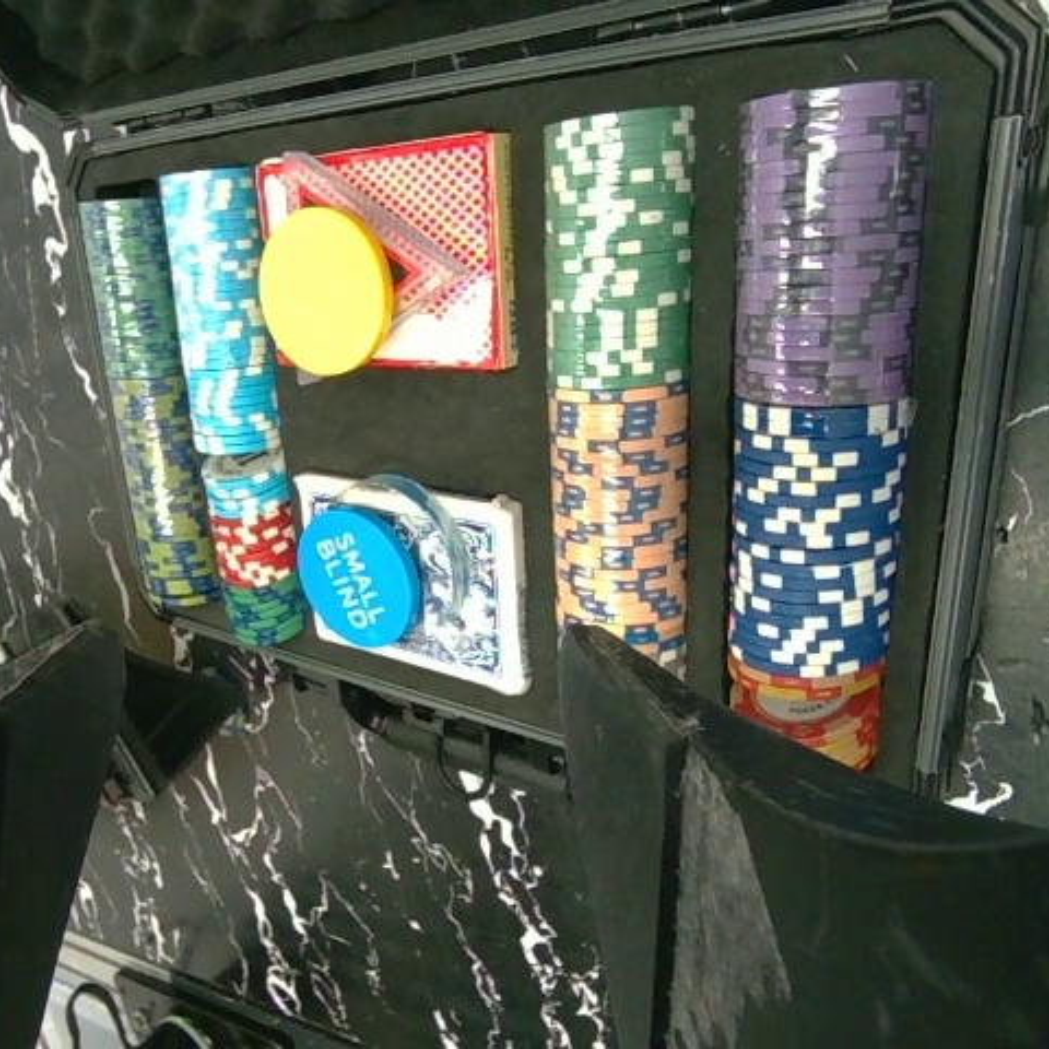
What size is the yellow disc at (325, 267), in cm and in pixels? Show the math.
Real size ~ 4.9 cm
Endpoints: (325, 208), (325, 374)
Size in the image = 374 - 208 = 166 px
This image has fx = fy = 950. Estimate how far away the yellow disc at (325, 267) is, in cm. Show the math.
Distance = focal length * real size / size in the image = 950 * 4.9 / 166 = 28.0 cm
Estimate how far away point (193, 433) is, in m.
0.358
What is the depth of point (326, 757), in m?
0.483
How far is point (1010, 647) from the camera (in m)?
0.268
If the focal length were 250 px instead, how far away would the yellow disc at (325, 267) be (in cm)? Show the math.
Distance = focal length * real size / size in the image = 250 * 4.9 / 166 = 7.4 cm
